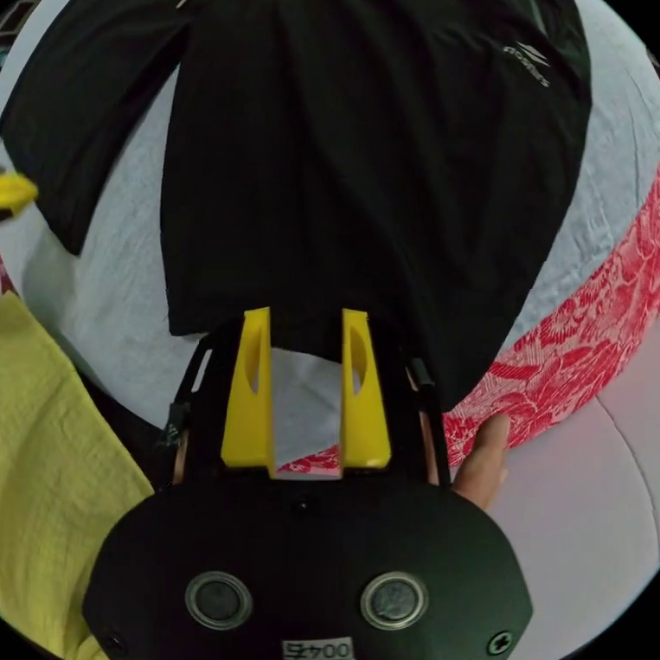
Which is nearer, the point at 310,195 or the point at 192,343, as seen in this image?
the point at 310,195

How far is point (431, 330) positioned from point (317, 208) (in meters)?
0.181

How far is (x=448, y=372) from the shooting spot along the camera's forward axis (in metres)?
0.289

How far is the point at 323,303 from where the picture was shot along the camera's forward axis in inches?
10.34

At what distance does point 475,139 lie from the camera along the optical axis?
0.164 metres

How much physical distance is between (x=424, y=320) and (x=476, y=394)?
8.55 inches

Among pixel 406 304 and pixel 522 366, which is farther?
pixel 522 366

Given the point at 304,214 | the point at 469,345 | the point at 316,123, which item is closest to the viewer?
the point at 316,123

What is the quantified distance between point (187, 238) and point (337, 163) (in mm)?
166

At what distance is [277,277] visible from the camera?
0.802 ft

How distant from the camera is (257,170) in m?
0.183

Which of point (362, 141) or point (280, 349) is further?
point (280, 349)

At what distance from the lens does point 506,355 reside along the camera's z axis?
32.3cm

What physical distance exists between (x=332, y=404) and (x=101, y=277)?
1.284 ft

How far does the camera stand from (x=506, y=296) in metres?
0.255

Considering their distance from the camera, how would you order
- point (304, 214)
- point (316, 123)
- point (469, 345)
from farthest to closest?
point (469, 345) → point (304, 214) → point (316, 123)

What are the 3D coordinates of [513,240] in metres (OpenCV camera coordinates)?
(0.207, -0.097, 0.217)

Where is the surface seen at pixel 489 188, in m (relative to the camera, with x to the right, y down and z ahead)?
(0.163, -0.138, 0.189)

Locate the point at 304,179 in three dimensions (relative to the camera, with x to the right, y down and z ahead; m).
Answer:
(-0.021, -0.133, 0.189)

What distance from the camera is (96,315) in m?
0.257

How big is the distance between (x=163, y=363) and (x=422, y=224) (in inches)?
15.58

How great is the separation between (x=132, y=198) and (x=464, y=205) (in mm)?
347

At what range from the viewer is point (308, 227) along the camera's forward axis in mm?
216
